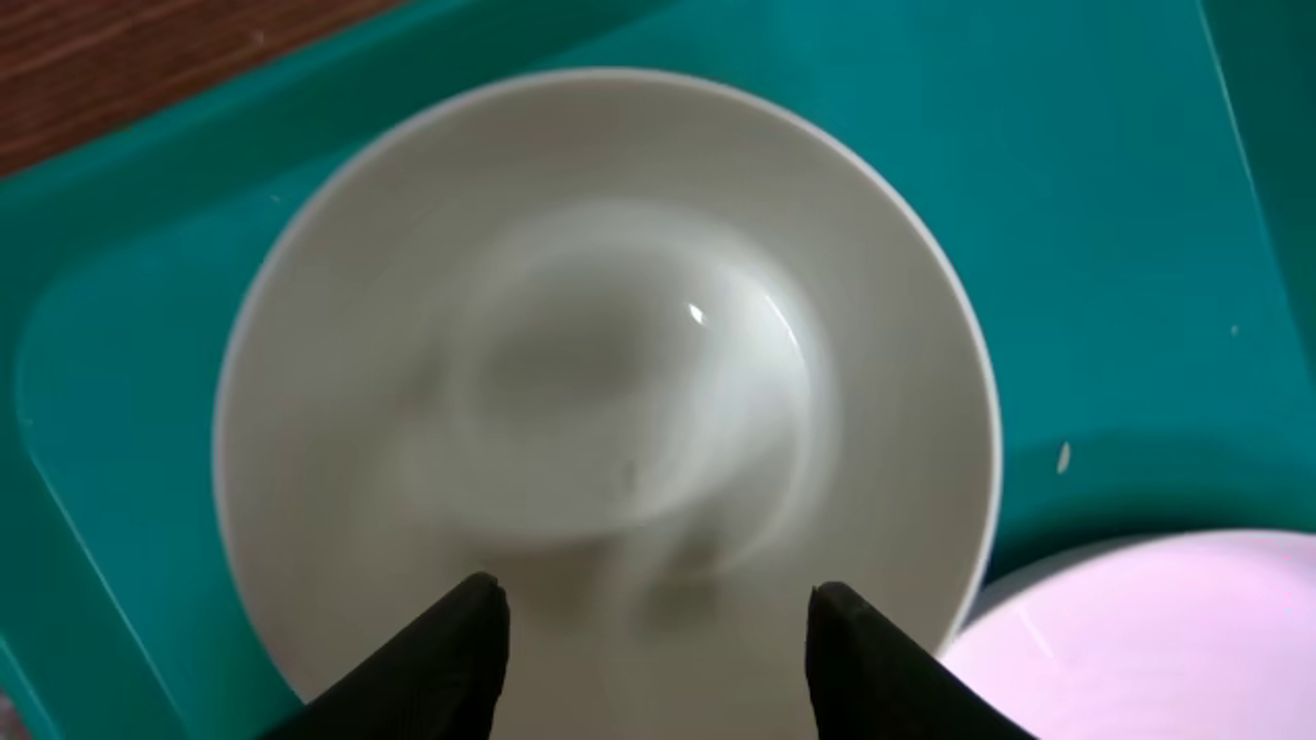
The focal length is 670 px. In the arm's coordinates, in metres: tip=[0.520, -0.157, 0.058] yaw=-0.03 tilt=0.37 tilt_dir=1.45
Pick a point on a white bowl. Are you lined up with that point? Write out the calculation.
White bowl: at (605, 381)
Where the gripper would land: (648, 501)
Error right in the picture: about -0.010 m
Error up in the picture: about 0.028 m
Picture right, in the arm's axes = (cos(yaw), sin(yaw)) = (cos(-0.03), sin(-0.03)) = (1.000, -0.030)
Picture up, in the arm's axes = (-sin(yaw), cos(yaw)) = (0.030, 1.000)
Move = error right * picture right + error up * picture up = -0.010 * (1.000, -0.030) + 0.028 * (0.030, 1.000) = (-0.009, 0.028) m
Goal = tip + move = (0.520, -0.157) + (-0.009, 0.028) = (0.511, -0.129) m
Length of the move = sqrt((-0.009)^2 + 0.028^2) = 0.029 m
Lined up (within 0.02 m)? 0.029 >= 0.02, so no
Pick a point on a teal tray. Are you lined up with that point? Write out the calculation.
Teal tray: at (1035, 112)
Where the gripper would land: (648, 501)
Error right in the picture: about 0.082 m
Error up in the picture: about 0.087 m
Picture right, in the arm's axes = (cos(yaw), sin(yaw)) = (cos(-0.03), sin(-0.03)) = (1.000, -0.030)
Picture up, in the arm's axes = (-sin(yaw), cos(yaw)) = (0.030, 1.000)
Move = error right * picture right + error up * picture up = 0.082 * (1.000, -0.030) + 0.087 * (0.030, 1.000) = (0.085, 0.085) m
Goal = tip + move = (0.520, -0.157) + (0.085, 0.085) = (0.605, -0.072) m
Length of the move = sqrt(0.085^2 + 0.085^2) = 0.120 m
Lined up (within 0.02 m)? 0.120 >= 0.02, so no
